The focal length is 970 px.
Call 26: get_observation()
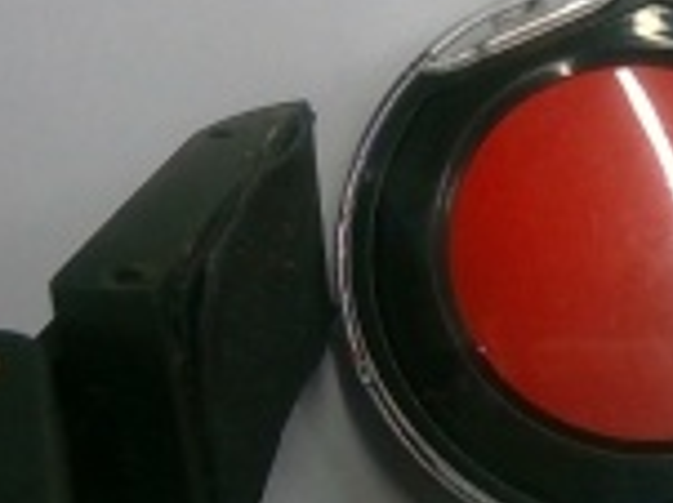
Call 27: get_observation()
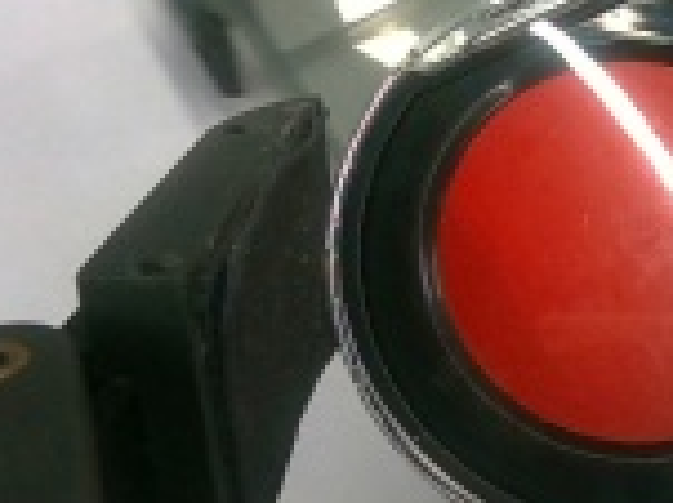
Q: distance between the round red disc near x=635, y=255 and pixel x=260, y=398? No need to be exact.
3 centimeters
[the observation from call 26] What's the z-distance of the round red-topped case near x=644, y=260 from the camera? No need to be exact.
9 centimeters
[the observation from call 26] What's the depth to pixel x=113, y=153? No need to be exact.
12 centimeters
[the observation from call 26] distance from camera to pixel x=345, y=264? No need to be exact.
9 centimeters
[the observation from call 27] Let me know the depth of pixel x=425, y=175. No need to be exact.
9 centimeters
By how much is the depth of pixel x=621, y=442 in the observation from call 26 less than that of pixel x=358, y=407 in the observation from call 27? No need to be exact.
10 centimeters
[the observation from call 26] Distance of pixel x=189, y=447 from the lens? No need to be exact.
7 centimeters
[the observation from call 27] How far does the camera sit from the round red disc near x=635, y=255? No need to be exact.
8 centimeters
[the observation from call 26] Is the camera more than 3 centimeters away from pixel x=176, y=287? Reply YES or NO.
YES
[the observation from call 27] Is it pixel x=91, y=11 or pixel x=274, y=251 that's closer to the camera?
pixel x=274, y=251
